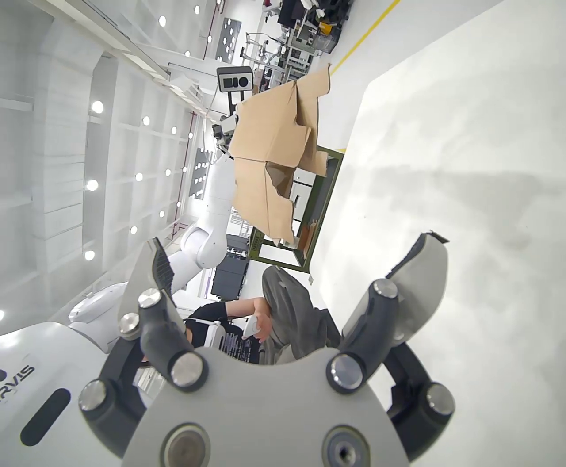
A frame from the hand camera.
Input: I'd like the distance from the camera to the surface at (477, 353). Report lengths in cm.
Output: Approx. 19.4 cm
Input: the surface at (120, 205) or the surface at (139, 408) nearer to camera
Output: The surface at (139, 408)
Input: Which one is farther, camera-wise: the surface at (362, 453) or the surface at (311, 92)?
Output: The surface at (311, 92)
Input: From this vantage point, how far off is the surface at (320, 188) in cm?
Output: Approx. 125.1 cm
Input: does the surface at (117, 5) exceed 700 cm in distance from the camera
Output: No
